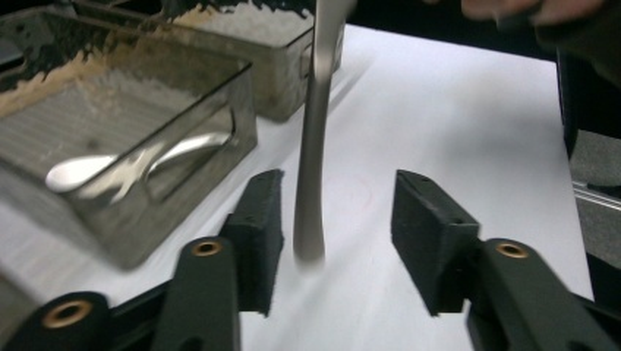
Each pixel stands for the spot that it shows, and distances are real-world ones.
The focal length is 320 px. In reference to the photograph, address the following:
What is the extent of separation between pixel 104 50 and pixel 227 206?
0.220 metres

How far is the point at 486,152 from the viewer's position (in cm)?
28.9

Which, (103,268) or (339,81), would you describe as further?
(339,81)

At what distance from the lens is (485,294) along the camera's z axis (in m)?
0.062

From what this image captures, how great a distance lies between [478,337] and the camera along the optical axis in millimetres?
64

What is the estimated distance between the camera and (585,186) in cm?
107.0

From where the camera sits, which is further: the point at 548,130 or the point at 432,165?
the point at 548,130

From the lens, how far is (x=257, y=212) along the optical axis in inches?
3.11

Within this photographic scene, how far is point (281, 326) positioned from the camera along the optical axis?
0.177 metres

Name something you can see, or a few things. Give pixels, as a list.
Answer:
- knife handle (311, 176)

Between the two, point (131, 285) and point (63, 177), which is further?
point (63, 177)

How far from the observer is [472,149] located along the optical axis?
0.957ft

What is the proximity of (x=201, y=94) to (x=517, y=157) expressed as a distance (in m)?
0.290

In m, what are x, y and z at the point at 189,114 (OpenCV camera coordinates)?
(-0.073, -0.037, 0.192)

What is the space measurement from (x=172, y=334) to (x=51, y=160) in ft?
0.973

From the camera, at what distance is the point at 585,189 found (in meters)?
1.054

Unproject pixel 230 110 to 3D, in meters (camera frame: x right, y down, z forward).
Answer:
(-0.058, -0.047, 0.230)
